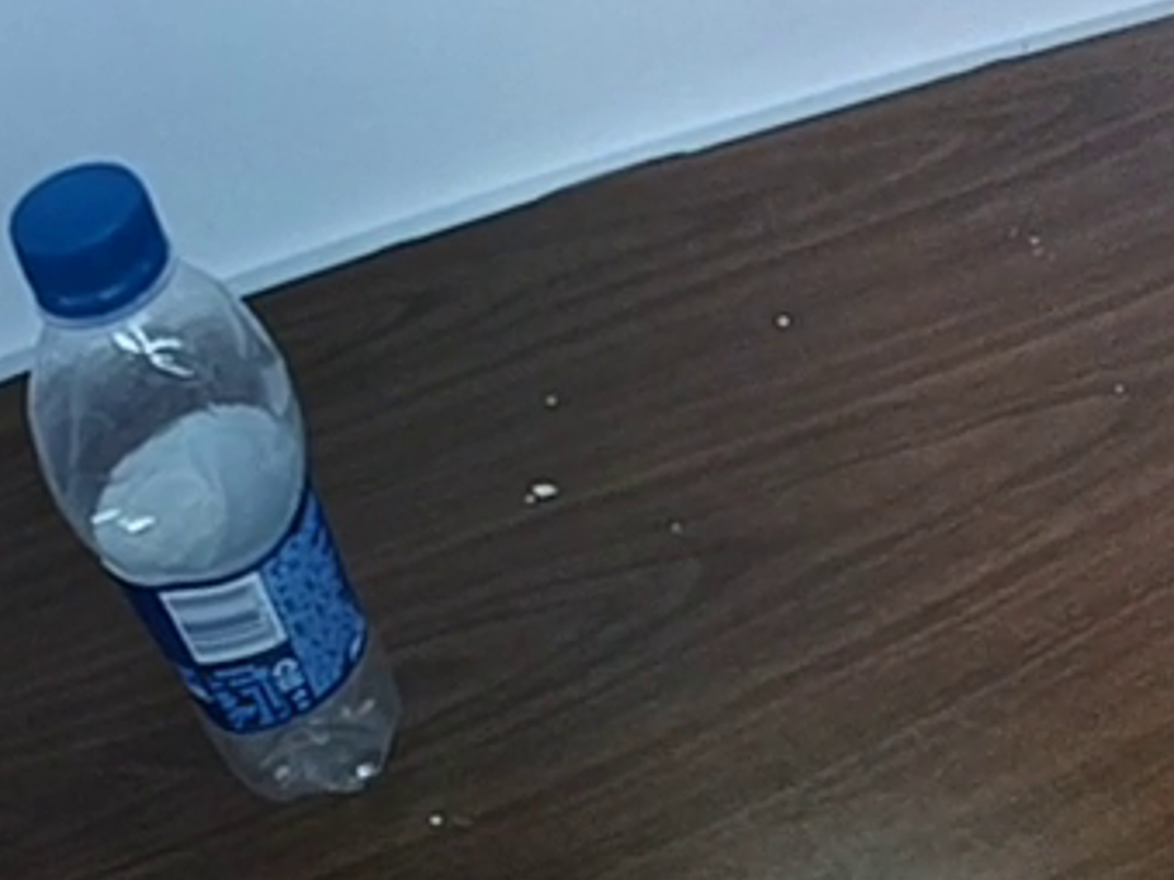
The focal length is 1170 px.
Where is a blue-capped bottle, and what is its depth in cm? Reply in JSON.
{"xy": [164, 410], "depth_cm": 24.4}
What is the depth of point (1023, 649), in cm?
37.4
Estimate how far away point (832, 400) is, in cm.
46.8
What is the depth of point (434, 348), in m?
0.52
